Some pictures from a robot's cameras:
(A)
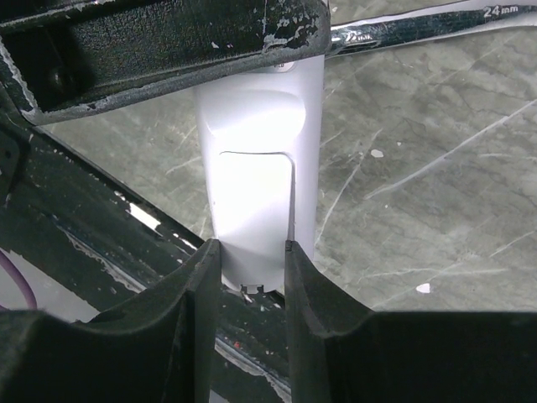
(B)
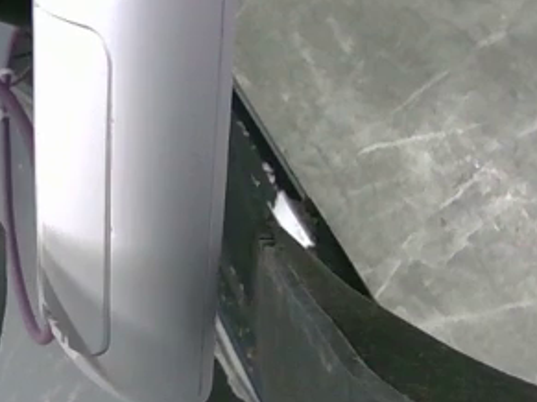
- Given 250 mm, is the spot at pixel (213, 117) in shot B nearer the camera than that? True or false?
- true
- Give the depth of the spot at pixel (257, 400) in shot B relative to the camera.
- 349 mm
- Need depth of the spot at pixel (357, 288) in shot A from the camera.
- 281 mm
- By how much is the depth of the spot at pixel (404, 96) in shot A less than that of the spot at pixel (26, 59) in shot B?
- 277 mm
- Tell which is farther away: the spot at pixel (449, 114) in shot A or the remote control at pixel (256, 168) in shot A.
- the spot at pixel (449, 114) in shot A
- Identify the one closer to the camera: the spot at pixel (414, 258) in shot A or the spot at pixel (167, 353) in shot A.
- the spot at pixel (167, 353) in shot A
